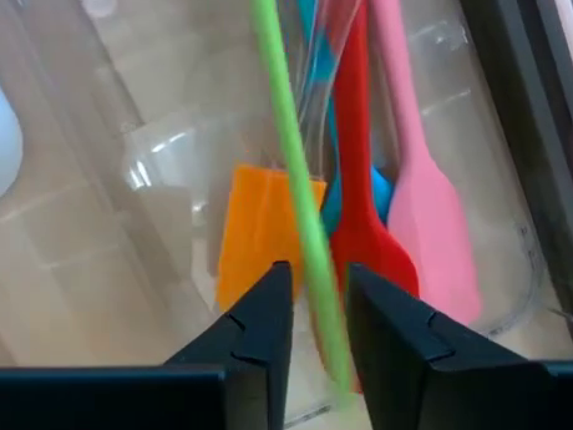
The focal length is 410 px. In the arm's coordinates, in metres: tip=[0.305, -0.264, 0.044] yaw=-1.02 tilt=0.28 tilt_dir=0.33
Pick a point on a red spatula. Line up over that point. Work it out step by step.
Red spatula: pixel (364, 229)
Where the gripper would land: (313, 263)
Error right in the picture ≈ 0.018 m
Error up in the picture ≈ 0.011 m
Picture right, in the arm's axes = (cos(yaw), sin(yaw)) = (cos(-1.02), sin(-1.02)) = (0.523, -0.852)
Picture up, in the arm's axes = (-sin(yaw), cos(yaw)) = (0.852, 0.523)
Move = error right * picture right + error up * picture up = 0.018 * (0.523, -0.852) + 0.011 * (0.852, 0.523) = (0.019, -0.010) m
Goal = tip + move = (0.305, -0.264) + (0.019, -0.010) = (0.324, -0.274) m
Length of the move = sqrt(0.019^2 + (-0.010)^2) = 0.021 m
Lined up to begin with (within 0.02 m)? 0.021 >= 0.02, so no
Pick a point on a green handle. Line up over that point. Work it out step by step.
Green handle: pixel (295, 180)
Where the gripper would land: (313, 263)
Error right in the picture ≈ -0.005 m
Error up in the picture ≈ 0.028 m
Picture right, in the arm's axes = (cos(yaw), sin(yaw)) = (cos(-1.02), sin(-1.02)) = (0.523, -0.852)
Picture up, in the arm's axes = (-sin(yaw), cos(yaw)) = (0.852, 0.523)
Move = error right * picture right + error up * picture up = -0.005 * (0.523, -0.852) + 0.028 * (0.852, 0.523) = (0.021, 0.019) m
Goal = tip + move = (0.305, -0.264) + (0.021, 0.019) = (0.326, -0.245) m
Length of the move = sqrt(0.021^2 + 0.019^2) = 0.028 m
Lined up to begin with (within 0.02 m)? 0.028 >= 0.02, so no
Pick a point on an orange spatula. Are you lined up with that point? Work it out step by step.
Orange spatula: pixel (252, 247)
Where the gripper would land: (313, 263)
Error right in the picture ≈ -0.021 m
Error up in the picture ≈ 0.005 m
Picture right, in the arm's axes = (cos(yaw), sin(yaw)) = (cos(-1.02), sin(-1.02)) = (0.523, -0.852)
Picture up, in the arm's axes = (-sin(yaw), cos(yaw)) = (0.852, 0.523)
Move = error right * picture right + error up * picture up = -0.021 * (0.523, -0.852) + 0.005 * (0.852, 0.523) = (-0.007, 0.021) m
Goal = tip + move = (0.305, -0.264) + (-0.007, 0.021) = (0.298, -0.243) m
Length of the move = sqrt((-0.007)^2 + 0.021^2) = 0.022 m
Lined up (within 0.02 m)? 0.022 >= 0.02, so no
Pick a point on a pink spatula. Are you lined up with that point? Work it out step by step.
Pink spatula: pixel (426, 217)
Where the gripper would land: (313, 263)
Error right in the picture ≈ 0.044 m
Error up in the picture ≈ 0.014 m
Picture right, in the arm's axes = (cos(yaw), sin(yaw)) = (cos(-1.02), sin(-1.02)) = (0.523, -0.852)
Picture up, in the arm's axes = (-sin(yaw), cos(yaw)) = (0.852, 0.523)
Move = error right * picture right + error up * picture up = 0.044 * (0.523, -0.852) + 0.014 * (0.852, 0.523) = (0.035, -0.030) m
Goal = tip + move = (0.305, -0.264) + (0.035, -0.030) = (0.340, -0.294) m
Length of the move = sqrt(0.035^2 + (-0.030)^2) = 0.046 m
Lined up (within 0.02 m)? 0.046 >= 0.02, so no
